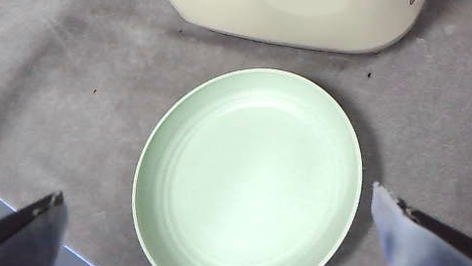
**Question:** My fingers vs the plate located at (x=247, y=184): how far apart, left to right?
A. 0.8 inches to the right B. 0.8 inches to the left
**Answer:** A

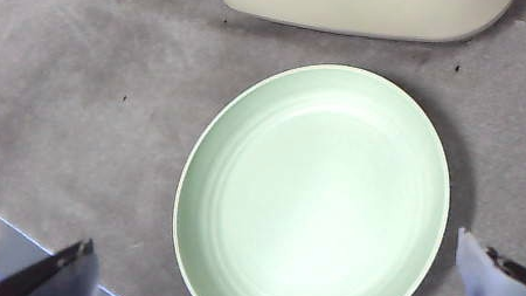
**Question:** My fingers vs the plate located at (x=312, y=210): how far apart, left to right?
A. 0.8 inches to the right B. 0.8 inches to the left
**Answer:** A

